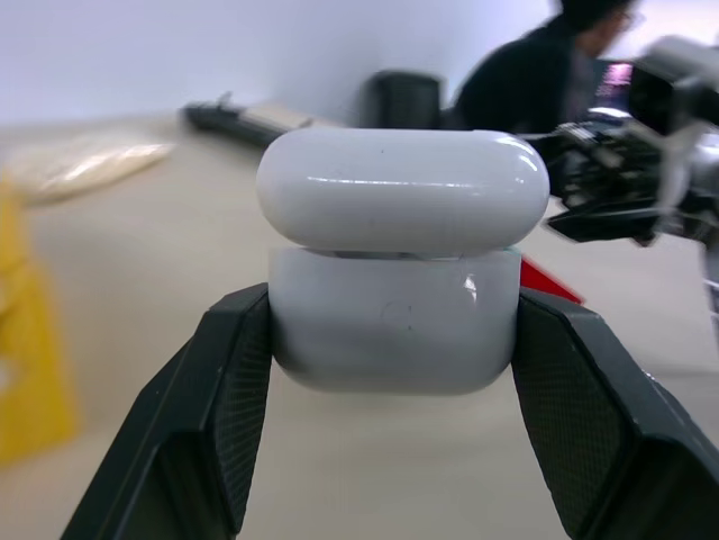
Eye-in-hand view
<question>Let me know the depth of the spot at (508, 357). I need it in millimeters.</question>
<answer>About 88 mm</answer>
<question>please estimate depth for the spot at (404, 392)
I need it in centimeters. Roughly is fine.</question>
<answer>About 9 cm</answer>
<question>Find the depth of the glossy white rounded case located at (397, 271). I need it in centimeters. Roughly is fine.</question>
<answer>About 8 cm</answer>
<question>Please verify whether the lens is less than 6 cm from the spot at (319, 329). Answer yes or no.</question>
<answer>No</answer>
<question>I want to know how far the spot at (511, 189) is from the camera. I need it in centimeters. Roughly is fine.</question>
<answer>About 8 cm</answer>
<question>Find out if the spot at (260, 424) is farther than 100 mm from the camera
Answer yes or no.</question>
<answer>No</answer>
